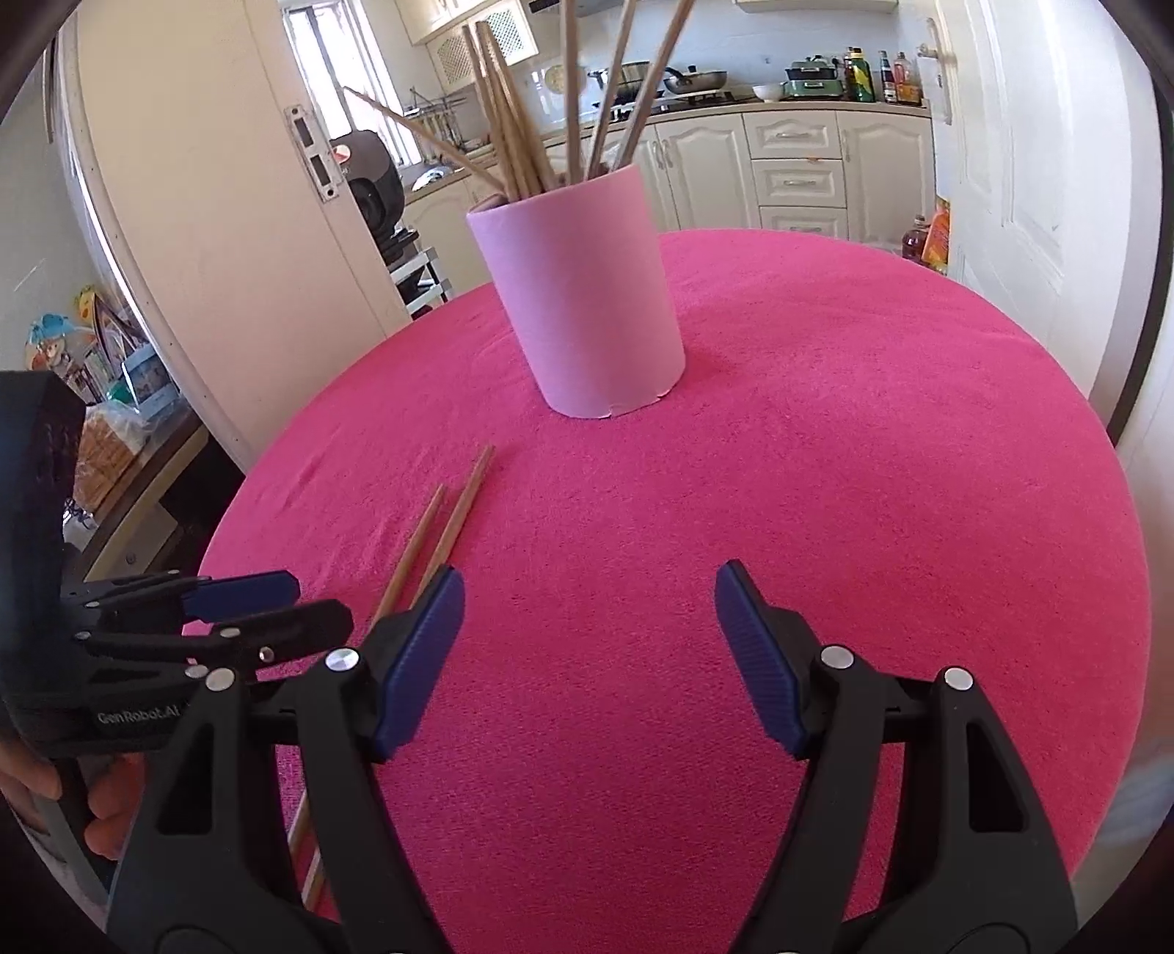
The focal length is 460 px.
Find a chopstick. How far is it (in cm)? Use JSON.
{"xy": [646, 97], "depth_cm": 14.4}
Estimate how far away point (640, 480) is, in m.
0.175
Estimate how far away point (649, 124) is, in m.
1.609
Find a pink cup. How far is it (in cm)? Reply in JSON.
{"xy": [572, 260], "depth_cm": 16.8}
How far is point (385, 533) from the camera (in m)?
0.198
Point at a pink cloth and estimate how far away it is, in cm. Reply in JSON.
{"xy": [910, 478], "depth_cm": 13.4}
